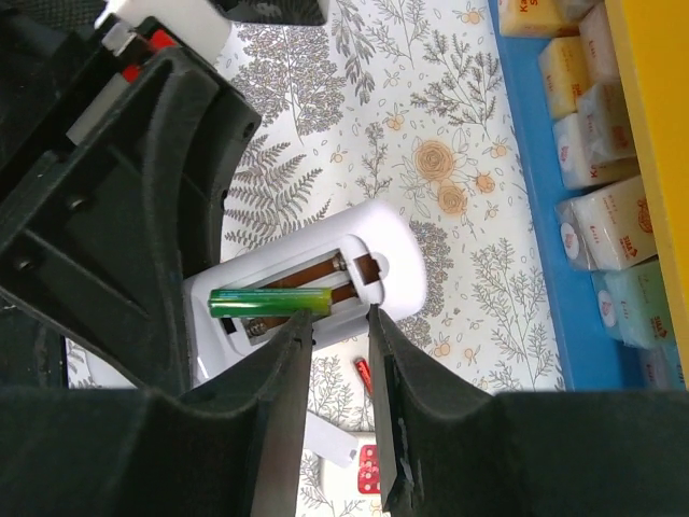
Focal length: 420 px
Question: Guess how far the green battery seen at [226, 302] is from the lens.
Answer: 148 millimeters

